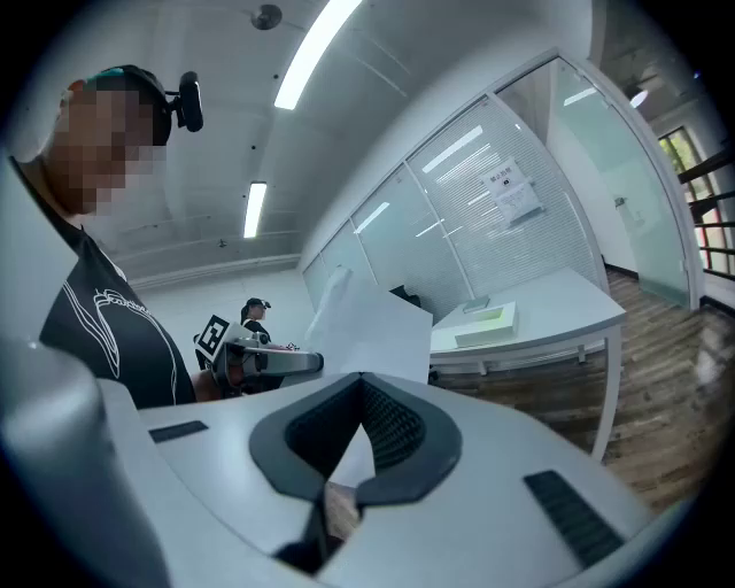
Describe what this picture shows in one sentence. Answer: A fisheye view from a gripper shows an indoor room with white tables, glass partitions and wood-look flooring, with someone in a black shirt and a head-mounted camera close by on the left.
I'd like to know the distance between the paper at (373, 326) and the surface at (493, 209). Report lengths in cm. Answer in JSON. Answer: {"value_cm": 164}
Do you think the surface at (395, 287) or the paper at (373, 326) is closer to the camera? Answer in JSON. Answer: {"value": "paper at (373, 326)"}
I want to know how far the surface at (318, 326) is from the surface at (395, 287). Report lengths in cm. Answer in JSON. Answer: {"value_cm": 205}
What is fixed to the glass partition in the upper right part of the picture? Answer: A white paper sign
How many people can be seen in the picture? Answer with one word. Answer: Two
